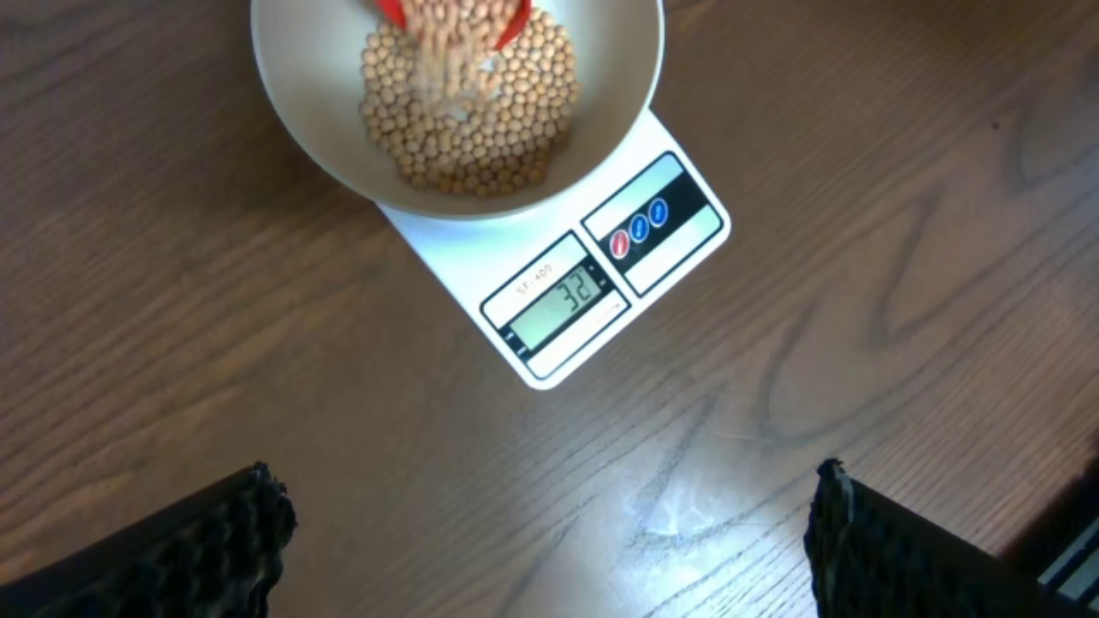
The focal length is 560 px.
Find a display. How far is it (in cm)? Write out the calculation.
Pixel: (574, 292)
Opposite edges: (520, 337), (591, 277)
Apparent size = sqrt((591 - 520)**2 + (337 - 277)**2) = 93 px
Real size ~ 5.1 cm
Depth = focal length * real size / apparent size = 560 * 5.1 / 93 = 30.7 cm
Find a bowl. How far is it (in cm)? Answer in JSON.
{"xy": [311, 33], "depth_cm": 25.3}
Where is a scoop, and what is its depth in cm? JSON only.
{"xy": [509, 35], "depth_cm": 28.4}
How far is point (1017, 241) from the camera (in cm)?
35.3
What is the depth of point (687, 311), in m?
0.333
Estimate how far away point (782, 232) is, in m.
0.340
